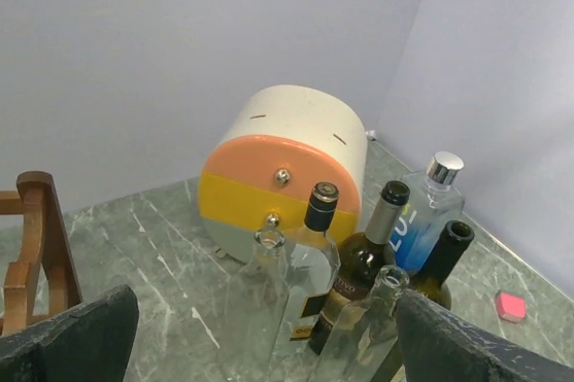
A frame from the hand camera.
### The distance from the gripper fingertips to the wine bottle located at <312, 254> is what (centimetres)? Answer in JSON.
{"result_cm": 34.8}

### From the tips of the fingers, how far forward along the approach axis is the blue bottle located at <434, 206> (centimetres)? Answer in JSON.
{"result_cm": 25.7}

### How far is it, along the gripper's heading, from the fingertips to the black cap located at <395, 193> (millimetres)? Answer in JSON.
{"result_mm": 244}

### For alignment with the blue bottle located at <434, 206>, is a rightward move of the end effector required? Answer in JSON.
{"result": true}

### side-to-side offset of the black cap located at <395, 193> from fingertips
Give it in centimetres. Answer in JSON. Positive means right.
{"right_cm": 11.7}

